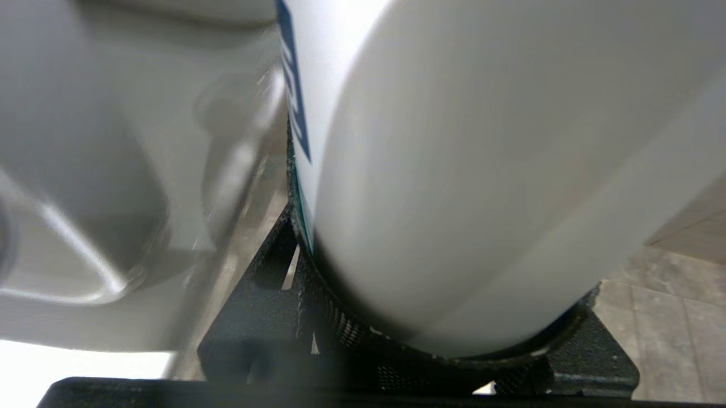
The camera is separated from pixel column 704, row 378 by 47.7 centimetres.
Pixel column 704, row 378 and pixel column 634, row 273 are 14.8 centimetres apart.
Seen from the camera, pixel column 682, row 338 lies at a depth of 49.9 centimetres.
